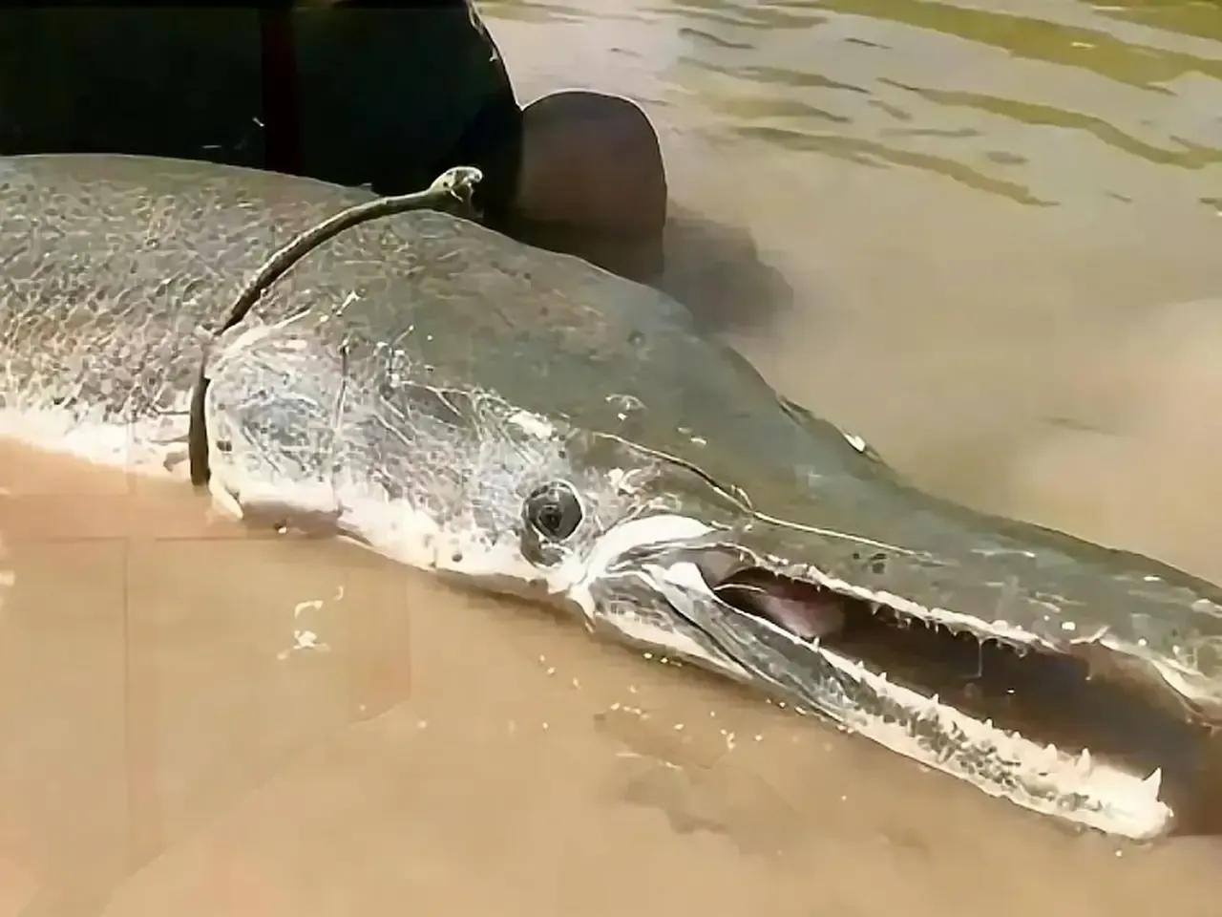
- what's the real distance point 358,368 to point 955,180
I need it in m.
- Approximately 0.731 m.
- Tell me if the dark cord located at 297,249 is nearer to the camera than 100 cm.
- Nope.
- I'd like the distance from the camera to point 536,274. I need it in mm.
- Approximately 1571 mm.
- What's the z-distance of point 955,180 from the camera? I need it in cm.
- Approximately 205.4 cm.
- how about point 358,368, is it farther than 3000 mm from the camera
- Nope.
